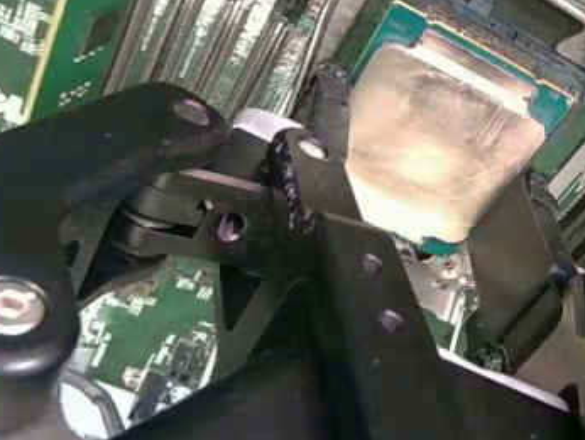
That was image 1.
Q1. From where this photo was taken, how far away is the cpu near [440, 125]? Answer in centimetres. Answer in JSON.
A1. {"answer_cm": 13.9}

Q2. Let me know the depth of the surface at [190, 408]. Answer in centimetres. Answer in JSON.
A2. {"answer_cm": 6.7}

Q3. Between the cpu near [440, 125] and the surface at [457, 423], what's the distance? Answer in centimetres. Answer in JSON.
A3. {"answer_cm": 8.3}

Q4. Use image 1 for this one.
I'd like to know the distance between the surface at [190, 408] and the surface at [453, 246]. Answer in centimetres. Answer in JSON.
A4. {"answer_cm": 10.6}

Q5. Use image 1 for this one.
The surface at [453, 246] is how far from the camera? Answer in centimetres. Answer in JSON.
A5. {"answer_cm": 16.0}

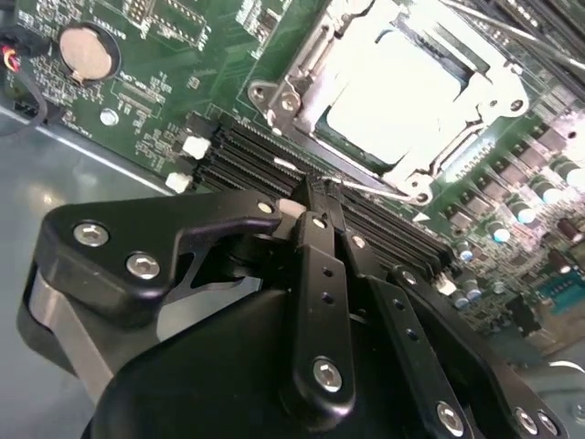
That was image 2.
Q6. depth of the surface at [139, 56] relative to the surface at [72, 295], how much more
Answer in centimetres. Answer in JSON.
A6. {"answer_cm": 8.0}

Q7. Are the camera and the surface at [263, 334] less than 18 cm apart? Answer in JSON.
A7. {"answer": true}

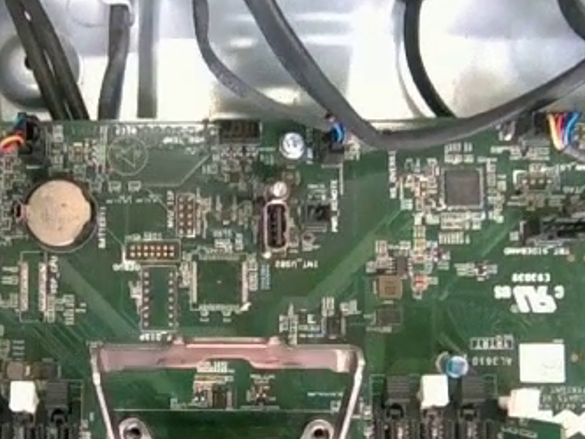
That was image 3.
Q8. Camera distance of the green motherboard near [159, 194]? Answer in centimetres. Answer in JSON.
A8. {"answer_cm": 21.3}

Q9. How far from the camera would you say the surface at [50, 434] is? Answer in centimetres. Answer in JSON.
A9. {"answer_cm": 19.5}

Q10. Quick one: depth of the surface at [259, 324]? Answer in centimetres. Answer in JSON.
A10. {"answer_cm": 20.9}

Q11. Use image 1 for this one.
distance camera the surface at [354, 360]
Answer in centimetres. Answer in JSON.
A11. {"answer_cm": 7.1}

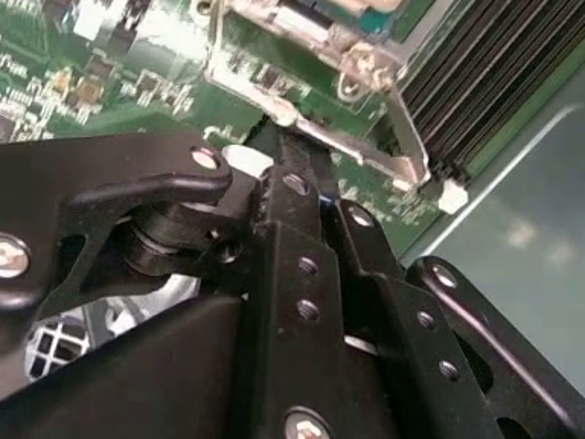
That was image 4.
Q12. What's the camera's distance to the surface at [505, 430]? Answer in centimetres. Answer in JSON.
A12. {"answer_cm": 10.7}

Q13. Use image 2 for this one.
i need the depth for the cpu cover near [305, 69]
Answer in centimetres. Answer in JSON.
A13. {"answer_cm": 14.2}

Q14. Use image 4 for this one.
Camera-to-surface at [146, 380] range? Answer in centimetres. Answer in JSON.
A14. {"answer_cm": 6.8}

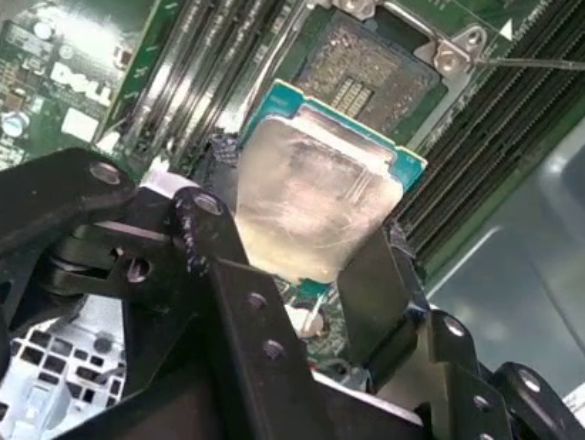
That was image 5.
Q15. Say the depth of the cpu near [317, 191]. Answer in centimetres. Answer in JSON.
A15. {"answer_cm": 14.4}

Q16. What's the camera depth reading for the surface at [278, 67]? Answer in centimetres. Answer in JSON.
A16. {"answer_cm": 23.1}

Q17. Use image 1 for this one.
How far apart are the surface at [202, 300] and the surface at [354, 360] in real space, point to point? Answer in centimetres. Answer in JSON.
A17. {"answer_cm": 14.3}

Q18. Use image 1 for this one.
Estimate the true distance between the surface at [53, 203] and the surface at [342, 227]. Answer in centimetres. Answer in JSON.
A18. {"answer_cm": 3.6}

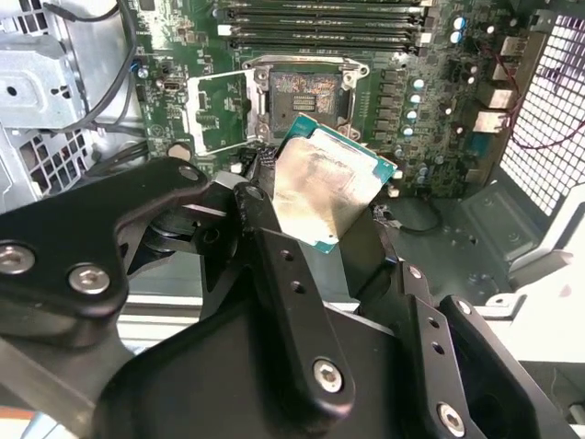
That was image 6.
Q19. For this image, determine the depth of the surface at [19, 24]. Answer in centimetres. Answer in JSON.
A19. {"answer_cm": 25.5}

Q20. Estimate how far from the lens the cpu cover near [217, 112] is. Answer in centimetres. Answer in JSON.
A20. {"answer_cm": 31.7}

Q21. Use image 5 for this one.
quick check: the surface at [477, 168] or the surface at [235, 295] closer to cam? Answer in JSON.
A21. {"answer": "surface at [235, 295]"}

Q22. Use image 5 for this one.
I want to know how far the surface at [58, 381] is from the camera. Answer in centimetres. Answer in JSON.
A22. {"answer_cm": 29.9}

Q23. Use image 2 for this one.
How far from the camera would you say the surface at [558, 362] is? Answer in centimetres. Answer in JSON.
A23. {"answer_cm": 19.8}

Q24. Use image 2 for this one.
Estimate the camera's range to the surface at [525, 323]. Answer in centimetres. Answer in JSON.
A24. {"answer_cm": 20.7}

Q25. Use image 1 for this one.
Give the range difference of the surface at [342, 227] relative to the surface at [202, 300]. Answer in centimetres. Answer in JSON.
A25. {"answer_cm": -11.9}

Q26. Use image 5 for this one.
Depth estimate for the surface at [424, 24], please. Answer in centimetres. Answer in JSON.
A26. {"answer_cm": 22.0}

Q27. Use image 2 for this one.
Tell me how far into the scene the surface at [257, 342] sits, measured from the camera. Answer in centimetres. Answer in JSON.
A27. {"answer_cm": 7.1}

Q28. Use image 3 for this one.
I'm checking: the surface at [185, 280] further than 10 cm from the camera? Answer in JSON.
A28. {"answer": true}

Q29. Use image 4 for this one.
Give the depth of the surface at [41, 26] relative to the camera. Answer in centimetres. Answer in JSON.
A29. {"answer_cm": 18.3}

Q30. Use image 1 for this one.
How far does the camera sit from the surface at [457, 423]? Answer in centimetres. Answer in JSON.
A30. {"answer_cm": 6.9}

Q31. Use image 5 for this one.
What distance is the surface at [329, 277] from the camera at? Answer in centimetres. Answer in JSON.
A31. {"answer_cm": 16.0}

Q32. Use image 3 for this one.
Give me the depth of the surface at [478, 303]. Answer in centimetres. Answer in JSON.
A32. {"answer_cm": 21.7}

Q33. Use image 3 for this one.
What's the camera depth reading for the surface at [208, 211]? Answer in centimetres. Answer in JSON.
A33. {"answer_cm": 21.3}

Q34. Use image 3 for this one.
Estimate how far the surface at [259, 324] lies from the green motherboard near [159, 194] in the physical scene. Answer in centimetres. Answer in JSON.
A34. {"answer_cm": 5.0}

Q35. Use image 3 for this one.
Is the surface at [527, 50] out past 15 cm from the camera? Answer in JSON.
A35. {"answer": true}

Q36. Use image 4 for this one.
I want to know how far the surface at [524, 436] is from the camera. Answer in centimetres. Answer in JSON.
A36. {"answer_cm": 10.4}

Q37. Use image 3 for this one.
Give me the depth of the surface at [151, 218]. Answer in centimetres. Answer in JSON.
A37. {"answer_cm": 21.1}

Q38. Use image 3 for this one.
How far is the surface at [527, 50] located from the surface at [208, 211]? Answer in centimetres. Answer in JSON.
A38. {"answer_cm": 11.9}

